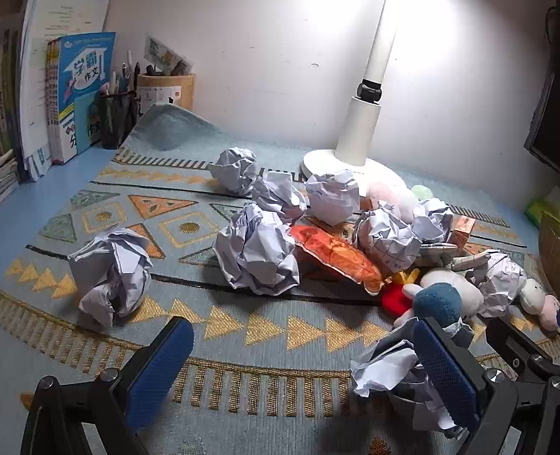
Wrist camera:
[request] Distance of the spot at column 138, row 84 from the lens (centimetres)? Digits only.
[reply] 31.1
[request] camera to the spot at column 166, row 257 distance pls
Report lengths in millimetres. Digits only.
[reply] 198
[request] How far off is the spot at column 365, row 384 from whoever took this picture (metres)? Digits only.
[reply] 0.092
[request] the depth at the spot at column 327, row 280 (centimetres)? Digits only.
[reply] 20.3
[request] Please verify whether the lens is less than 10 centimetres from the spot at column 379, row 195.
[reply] no
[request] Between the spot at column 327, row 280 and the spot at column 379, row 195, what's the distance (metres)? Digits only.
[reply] 0.120
